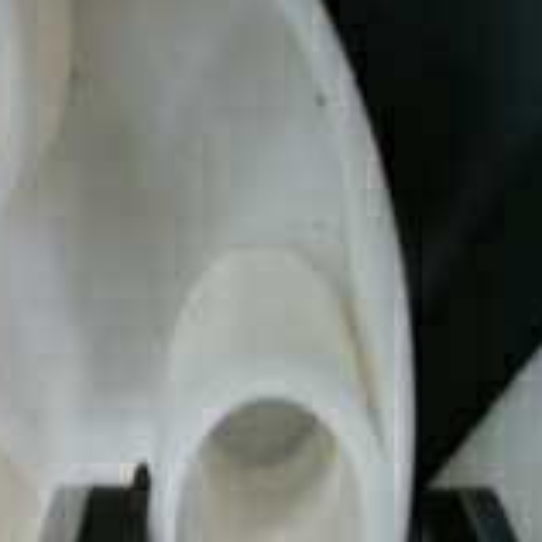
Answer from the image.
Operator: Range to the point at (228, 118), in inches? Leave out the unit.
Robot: 4.0
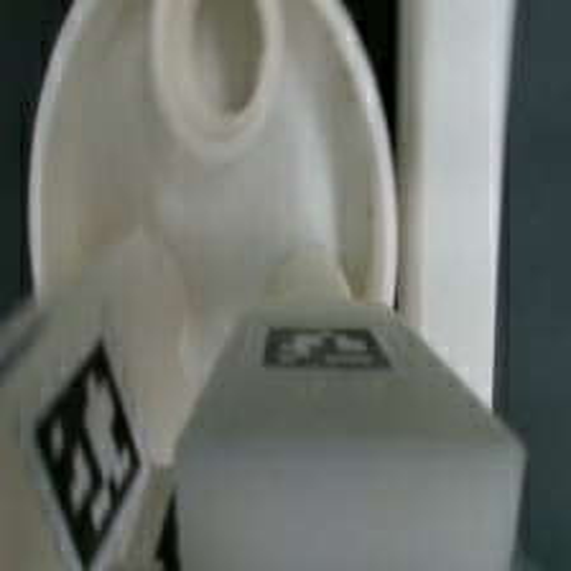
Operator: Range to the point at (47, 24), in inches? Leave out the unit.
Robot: 5.0
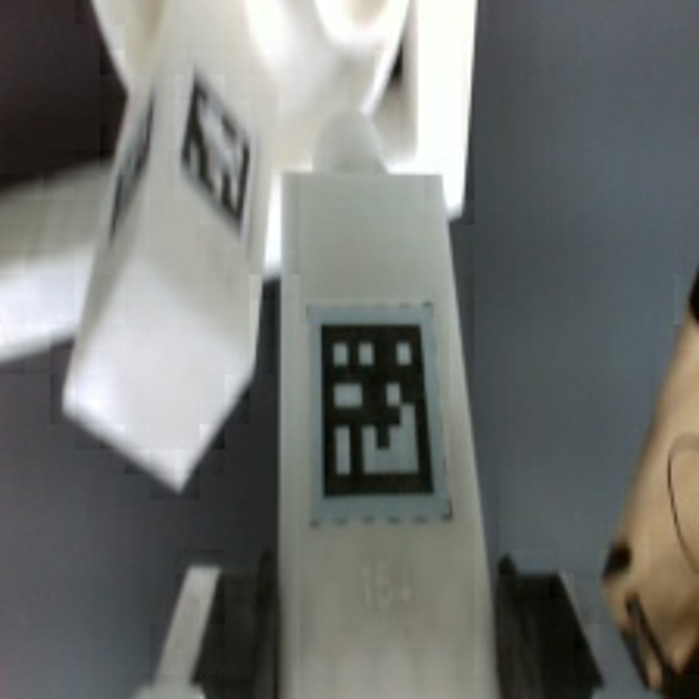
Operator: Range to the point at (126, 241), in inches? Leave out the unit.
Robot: 4.7
